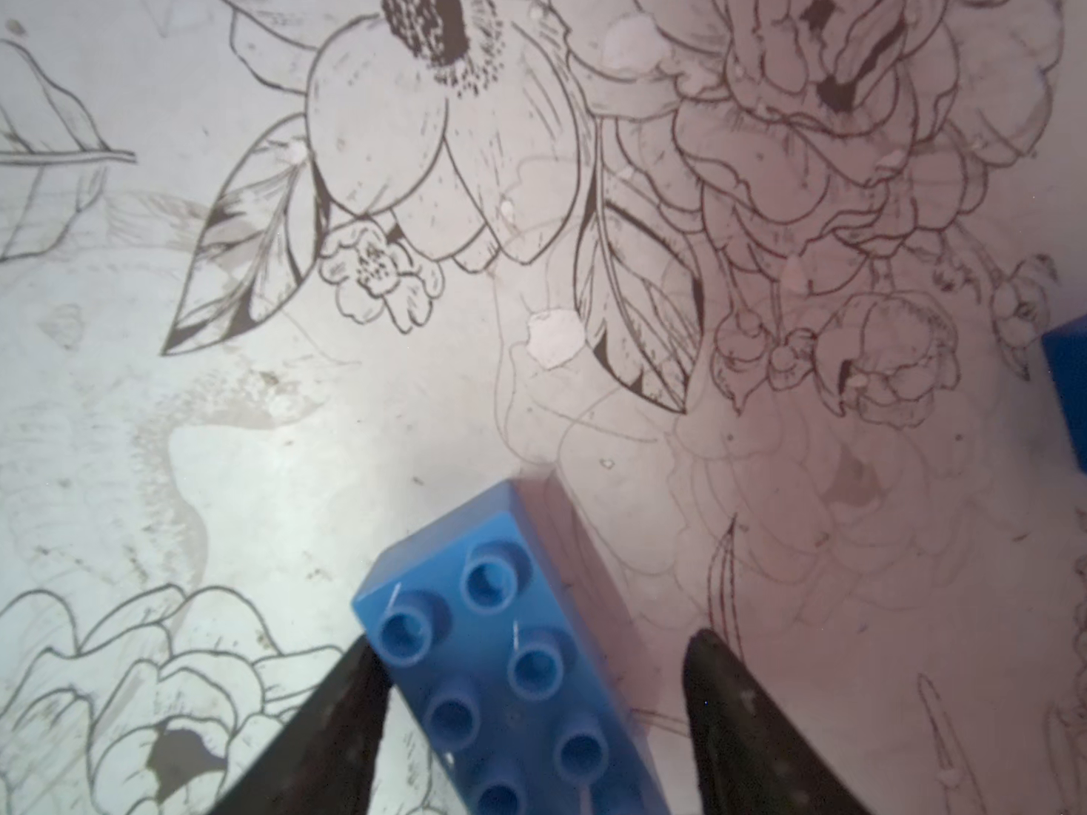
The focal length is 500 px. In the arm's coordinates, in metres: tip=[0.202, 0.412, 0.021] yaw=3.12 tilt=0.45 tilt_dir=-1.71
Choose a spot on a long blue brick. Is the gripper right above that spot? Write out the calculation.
Long blue brick: at (514, 682)
Spot straight below the gripper: (541, 661)
Error right in the image ≈ -0.005 m
Error up in the image ≈ 0.007 m, ignoring height (the point only appears below the landing spot because of the viewpoint)
Image right, in the arm's axes = (cos(yaw), sin(yaw)) = (cos(3.12), sin(3.12)) = (-1.000, 0.022)
Image up, in the arm's axes = (-sin(yaw), cos(yaw)) = (-0.022, -1.000)
Move = error right × image right + error up × image up = -0.005 × (-1.000, 0.022) + 0.007 × (-0.022, -1.000) = (0.005, -0.007) m
New position = tip + move = (0.202, 0.412) + (0.005, -0.007) = (0.207, 0.405) m
Length of the move = √(0.005² + (-0.007)²) = 0.009 m
Lined up (within 0.02 m)? 0.009 < 0.02, so yes
